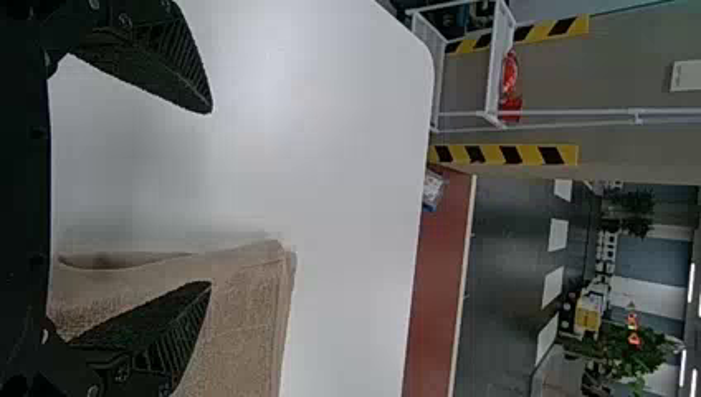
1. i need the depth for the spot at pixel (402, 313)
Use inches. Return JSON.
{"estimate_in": 18.2}
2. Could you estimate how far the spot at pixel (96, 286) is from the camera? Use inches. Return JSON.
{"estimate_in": 7.1}
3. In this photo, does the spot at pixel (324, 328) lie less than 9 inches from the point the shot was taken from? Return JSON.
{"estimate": false}
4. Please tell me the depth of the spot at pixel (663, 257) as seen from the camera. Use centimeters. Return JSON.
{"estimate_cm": 1162.2}
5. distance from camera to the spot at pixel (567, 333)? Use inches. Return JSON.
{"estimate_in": 295.1}
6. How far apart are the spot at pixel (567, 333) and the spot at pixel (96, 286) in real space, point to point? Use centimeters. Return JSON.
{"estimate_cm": 915.6}
